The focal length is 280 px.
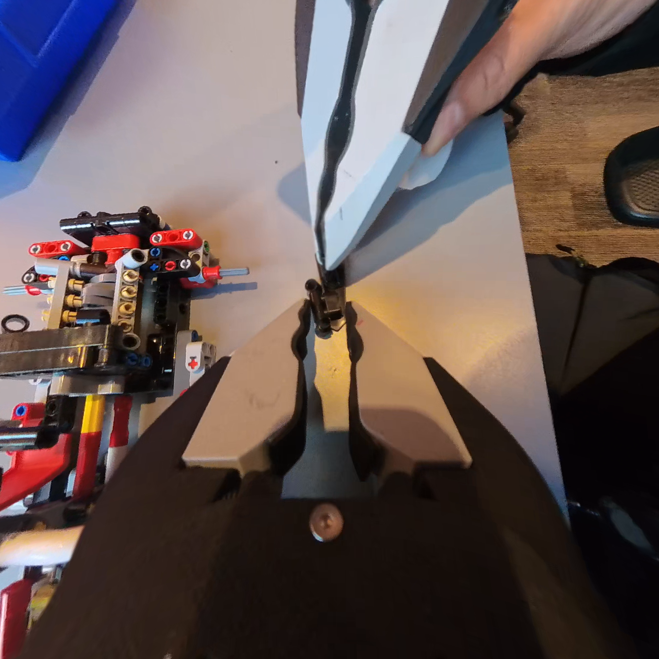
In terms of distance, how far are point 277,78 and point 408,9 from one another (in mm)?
154

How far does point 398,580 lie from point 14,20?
0.322 m

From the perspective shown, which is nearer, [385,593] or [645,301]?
[385,593]

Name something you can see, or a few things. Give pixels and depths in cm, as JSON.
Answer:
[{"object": "blue bin", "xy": [43, 71], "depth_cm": 18.6}, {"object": "part-built lego car", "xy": [117, 303], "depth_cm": 12.5}]

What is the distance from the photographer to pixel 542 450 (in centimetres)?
13.2

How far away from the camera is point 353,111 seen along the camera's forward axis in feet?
0.341

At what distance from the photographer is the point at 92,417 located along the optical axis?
122 millimetres

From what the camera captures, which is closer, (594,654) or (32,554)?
(594,654)

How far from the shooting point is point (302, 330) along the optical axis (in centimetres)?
10.9

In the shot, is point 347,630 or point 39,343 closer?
point 347,630

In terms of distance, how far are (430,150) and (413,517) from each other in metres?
0.127

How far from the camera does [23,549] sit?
0.078m

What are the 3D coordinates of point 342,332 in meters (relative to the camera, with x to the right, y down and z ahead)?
(0.007, 0.001, 0.153)

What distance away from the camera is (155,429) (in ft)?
0.231

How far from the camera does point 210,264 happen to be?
0.165 m

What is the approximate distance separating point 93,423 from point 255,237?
0.406 ft

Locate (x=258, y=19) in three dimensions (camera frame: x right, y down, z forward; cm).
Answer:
(-5.5, -24.0, 21.4)

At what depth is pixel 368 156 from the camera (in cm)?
10.3
